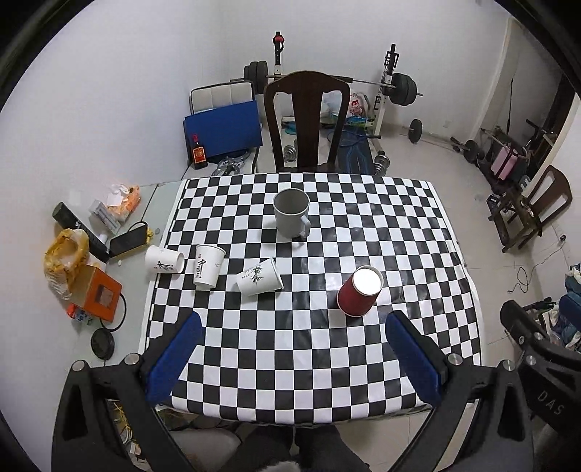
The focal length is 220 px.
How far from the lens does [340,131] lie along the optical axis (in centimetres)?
112.0

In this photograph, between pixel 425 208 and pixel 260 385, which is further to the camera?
pixel 425 208

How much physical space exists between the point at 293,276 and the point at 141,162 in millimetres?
850

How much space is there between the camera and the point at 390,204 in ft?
2.188

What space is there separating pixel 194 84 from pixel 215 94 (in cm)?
21.3

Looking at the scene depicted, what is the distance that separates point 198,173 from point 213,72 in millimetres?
989

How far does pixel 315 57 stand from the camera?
162.0 cm

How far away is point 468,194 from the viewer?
179.6 centimetres

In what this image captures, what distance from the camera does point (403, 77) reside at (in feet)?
4.621

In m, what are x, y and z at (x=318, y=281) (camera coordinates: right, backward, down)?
(0.065, -0.538, 0.089)

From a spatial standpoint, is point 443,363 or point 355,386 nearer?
point 443,363

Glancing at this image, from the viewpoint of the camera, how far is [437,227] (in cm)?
62.2

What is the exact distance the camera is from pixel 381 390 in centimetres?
39.3

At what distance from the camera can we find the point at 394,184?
718mm

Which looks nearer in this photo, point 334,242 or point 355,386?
point 355,386

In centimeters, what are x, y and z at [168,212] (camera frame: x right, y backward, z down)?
(-41.5, -66.3, -11.2)

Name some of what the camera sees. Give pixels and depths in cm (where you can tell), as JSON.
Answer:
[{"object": "bamboo cup", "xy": [260, 281], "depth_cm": 47.5}, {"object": "grey mug", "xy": [291, 214]}]

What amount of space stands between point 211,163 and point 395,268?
3.957 feet
